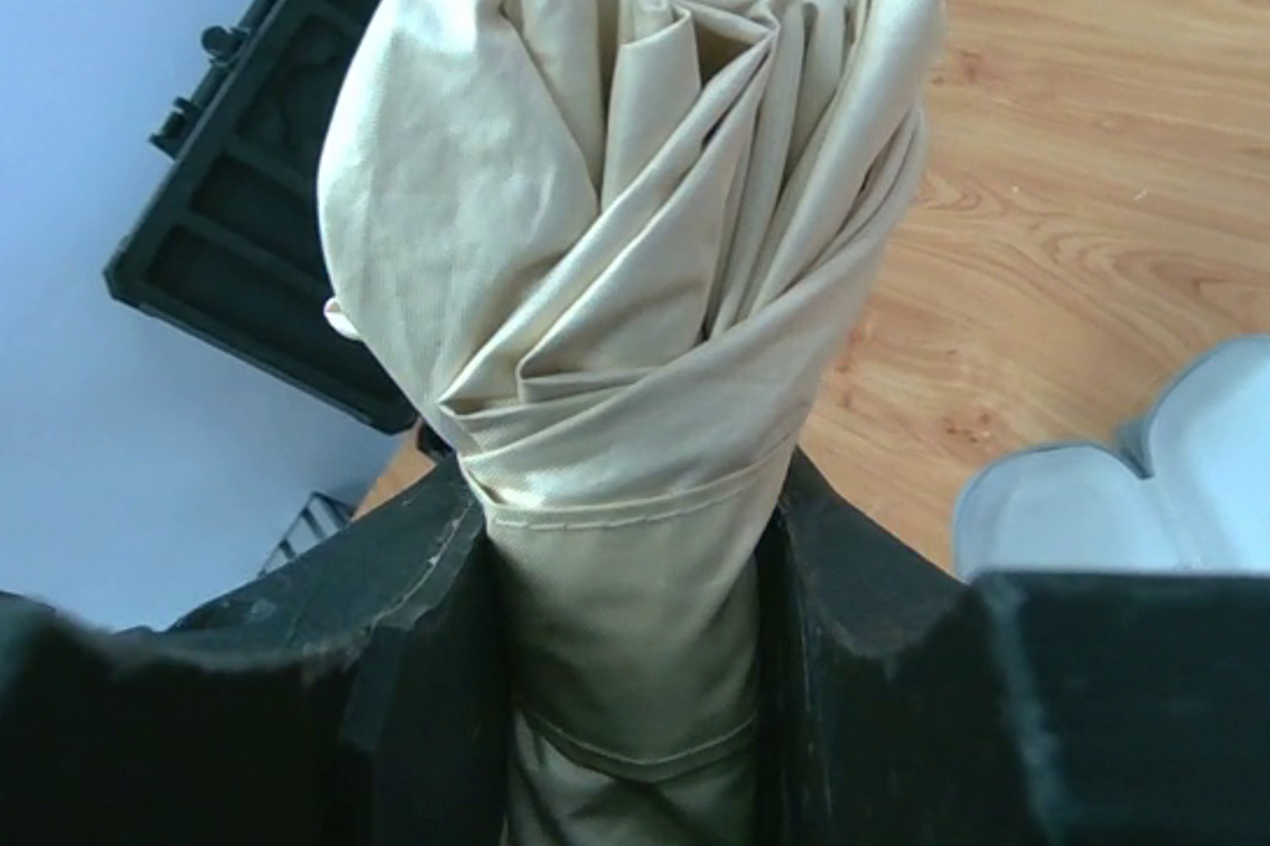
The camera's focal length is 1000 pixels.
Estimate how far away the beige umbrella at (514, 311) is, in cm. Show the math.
Physical size ≈ 4.9 cm
Opposite edges: (329, 265), (815, 387)
Size in pixels = √((815 - 329)² + (387 - 265)²) = 501 px
Depth = focal length × physical size / size in pixels = 1000 × 4.9 / 501 = 9.8 cm
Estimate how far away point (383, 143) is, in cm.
9.2
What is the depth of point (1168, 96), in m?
0.488
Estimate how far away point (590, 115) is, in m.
0.092
